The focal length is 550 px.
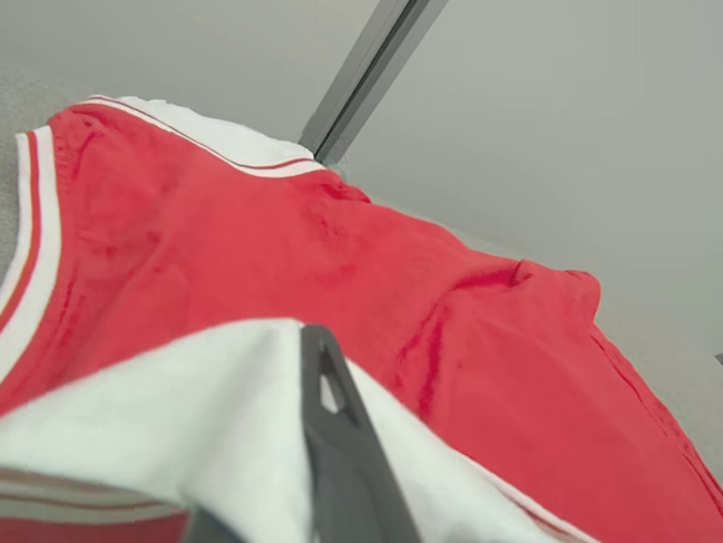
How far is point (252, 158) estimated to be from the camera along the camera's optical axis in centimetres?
32.9

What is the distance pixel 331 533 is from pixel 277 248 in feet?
0.694

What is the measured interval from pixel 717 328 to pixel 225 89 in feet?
3.581

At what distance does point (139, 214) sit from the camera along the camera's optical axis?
23.2 centimetres

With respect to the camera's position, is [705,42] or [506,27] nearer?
[506,27]

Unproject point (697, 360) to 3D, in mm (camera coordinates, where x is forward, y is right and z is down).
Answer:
(576, 342, 92)

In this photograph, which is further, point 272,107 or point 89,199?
point 272,107

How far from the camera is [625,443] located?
31.1 centimetres

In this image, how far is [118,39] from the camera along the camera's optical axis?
57.2 cm

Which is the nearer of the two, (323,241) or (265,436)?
(265,436)

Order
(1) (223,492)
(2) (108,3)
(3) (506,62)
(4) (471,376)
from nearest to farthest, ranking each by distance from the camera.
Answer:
(1) (223,492)
(4) (471,376)
(2) (108,3)
(3) (506,62)

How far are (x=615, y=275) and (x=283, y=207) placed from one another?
85.0 cm

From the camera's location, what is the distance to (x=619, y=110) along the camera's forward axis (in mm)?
763

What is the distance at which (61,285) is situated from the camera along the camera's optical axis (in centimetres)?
18.6

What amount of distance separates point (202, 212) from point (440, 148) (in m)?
0.552

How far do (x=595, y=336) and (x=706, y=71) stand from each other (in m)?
0.535

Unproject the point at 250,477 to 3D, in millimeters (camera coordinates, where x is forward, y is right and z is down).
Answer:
(68, -14, 27)

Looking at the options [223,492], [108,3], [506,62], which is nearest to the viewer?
[223,492]

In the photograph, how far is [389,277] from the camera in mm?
293

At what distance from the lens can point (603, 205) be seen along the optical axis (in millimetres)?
878

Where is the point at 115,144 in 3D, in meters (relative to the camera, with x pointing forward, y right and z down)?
(0.256, -0.118, -0.061)

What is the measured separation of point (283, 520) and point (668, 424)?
1.275ft

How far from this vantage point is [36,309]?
0.572ft
